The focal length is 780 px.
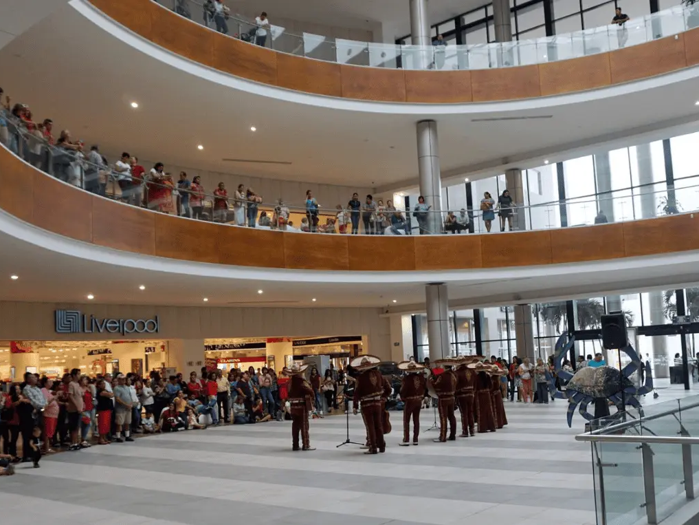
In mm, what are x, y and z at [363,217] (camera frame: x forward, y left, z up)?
(24810, -458, 1415)

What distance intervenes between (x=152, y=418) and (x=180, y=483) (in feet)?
35.1

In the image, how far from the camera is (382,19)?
32.9m

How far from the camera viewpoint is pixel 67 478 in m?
13.2

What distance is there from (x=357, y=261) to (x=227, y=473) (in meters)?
12.2

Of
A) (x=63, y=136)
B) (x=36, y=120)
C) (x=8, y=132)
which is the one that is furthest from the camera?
(x=36, y=120)

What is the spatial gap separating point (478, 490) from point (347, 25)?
26.6m

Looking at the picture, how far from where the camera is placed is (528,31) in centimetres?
3309

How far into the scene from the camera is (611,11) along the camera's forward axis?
3110 centimetres

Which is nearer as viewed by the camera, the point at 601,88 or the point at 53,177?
the point at 53,177

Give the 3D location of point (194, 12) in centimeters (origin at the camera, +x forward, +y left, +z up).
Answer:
(2129, 420, 677)

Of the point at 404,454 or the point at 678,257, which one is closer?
the point at 404,454

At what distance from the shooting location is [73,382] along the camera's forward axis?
1783 centimetres

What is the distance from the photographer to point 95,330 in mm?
27528

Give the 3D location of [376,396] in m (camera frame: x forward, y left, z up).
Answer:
(14.98, -0.53, -2.56)

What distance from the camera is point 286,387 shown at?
25.6 metres

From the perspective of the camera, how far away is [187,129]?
25.0 metres

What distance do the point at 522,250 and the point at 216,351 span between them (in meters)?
13.8

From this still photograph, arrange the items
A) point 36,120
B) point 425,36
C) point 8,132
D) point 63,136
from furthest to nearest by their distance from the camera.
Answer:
point 425,36 > point 36,120 > point 63,136 > point 8,132

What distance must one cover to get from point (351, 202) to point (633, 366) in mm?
11669

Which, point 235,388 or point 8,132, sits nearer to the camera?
point 8,132

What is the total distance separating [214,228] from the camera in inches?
847

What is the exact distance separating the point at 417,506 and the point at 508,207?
17.9 m
